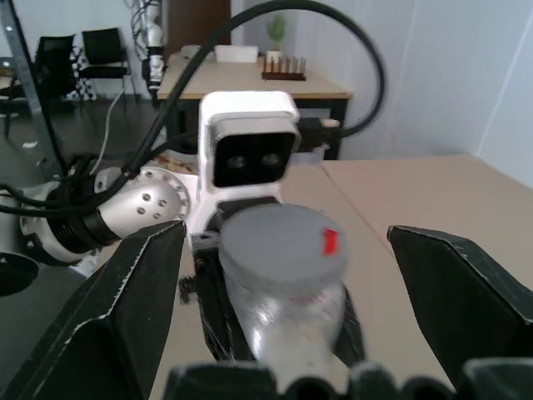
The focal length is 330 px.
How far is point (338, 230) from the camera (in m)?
0.120
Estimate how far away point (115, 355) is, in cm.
6.0
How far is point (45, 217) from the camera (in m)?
0.233
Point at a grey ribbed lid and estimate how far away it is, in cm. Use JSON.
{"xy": [271, 245], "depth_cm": 11.1}
